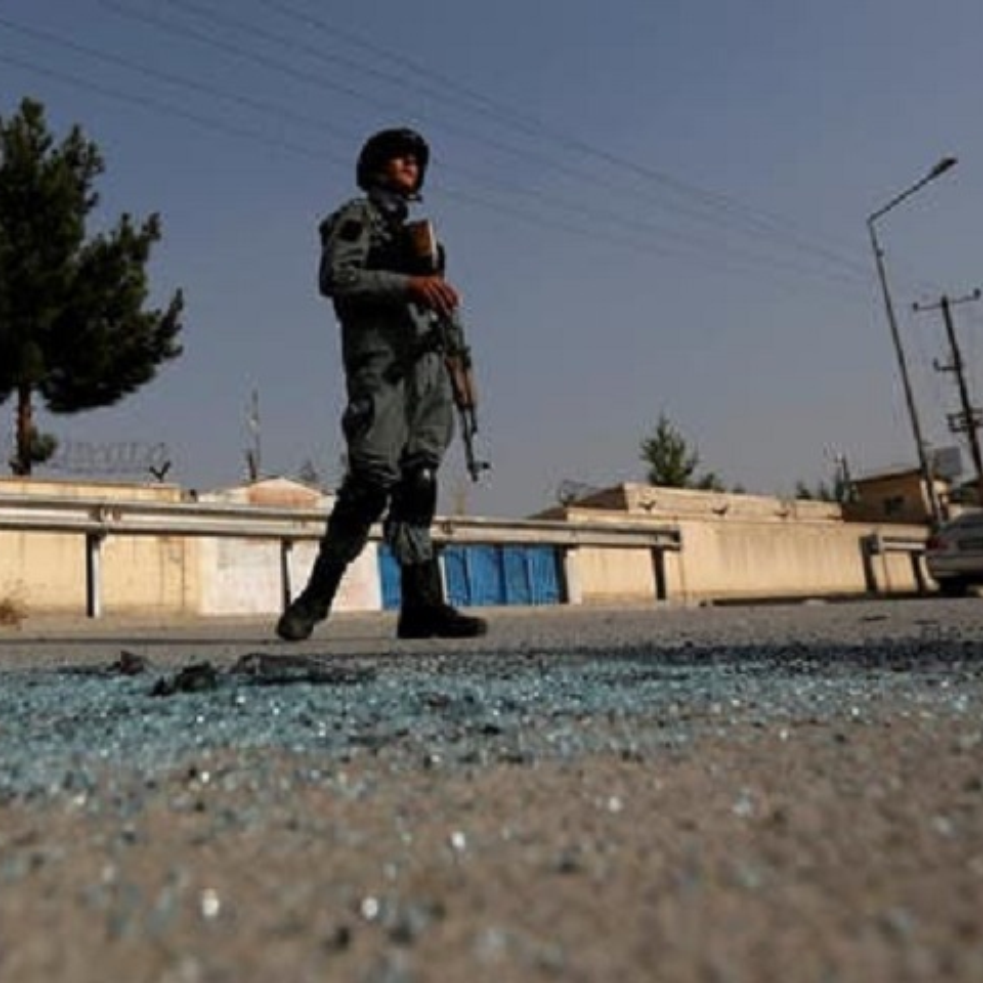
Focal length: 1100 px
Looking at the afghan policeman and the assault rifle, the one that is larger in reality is the afghan policeman.
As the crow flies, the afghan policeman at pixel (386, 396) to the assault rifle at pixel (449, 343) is 0.31 m.
